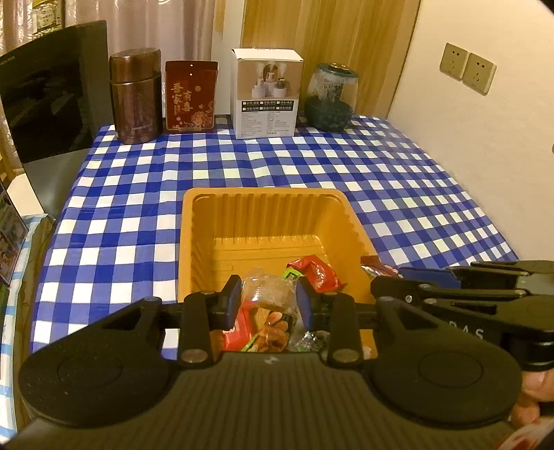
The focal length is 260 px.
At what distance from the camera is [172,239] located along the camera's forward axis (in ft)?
1.065

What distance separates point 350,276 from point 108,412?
0.966 ft

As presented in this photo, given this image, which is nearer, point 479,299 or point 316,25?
point 479,299

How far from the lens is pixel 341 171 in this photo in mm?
490

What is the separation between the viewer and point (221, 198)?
0.309 m

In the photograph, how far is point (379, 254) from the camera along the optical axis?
0.351 m

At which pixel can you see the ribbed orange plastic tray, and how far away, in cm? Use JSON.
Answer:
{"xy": [263, 222], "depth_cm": 34.0}

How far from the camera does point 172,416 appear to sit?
38mm

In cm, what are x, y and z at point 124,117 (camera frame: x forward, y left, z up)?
(43.4, 29.4, 20.5)

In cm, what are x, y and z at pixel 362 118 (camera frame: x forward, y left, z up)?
(71.2, -28.1, 30.6)

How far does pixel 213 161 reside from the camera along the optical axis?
464 mm

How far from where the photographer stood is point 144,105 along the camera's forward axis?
43.7 centimetres

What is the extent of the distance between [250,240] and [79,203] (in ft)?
0.946

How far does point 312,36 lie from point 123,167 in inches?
20.82

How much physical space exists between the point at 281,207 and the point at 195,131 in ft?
1.034

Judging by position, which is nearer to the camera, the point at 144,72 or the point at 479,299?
the point at 479,299

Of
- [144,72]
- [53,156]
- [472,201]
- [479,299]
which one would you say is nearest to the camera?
[479,299]

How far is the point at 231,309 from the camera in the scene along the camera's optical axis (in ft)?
0.347

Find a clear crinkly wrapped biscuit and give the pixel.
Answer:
[268,293]
